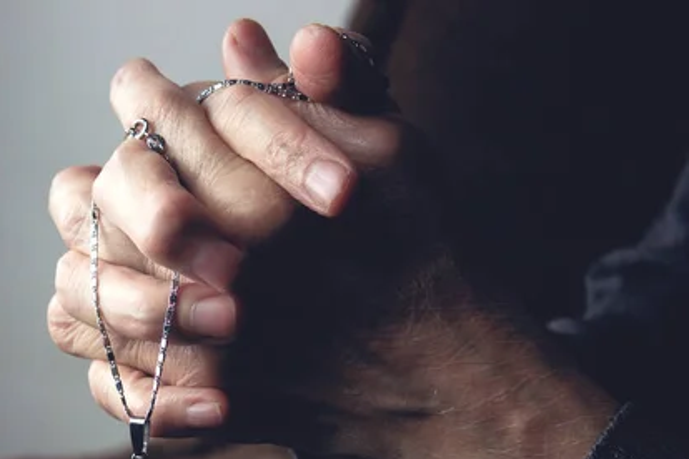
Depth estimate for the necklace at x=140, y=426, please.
Around 48.5 cm.
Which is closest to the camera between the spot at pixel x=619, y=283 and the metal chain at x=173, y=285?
Going with the metal chain at x=173, y=285.
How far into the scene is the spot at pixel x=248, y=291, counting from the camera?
About 46.1 cm from the camera.
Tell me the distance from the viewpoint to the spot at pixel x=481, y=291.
Close to 47.3 cm.
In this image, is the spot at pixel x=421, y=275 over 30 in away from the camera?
no
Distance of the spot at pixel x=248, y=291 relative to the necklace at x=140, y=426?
Best guess: 5.6 cm.
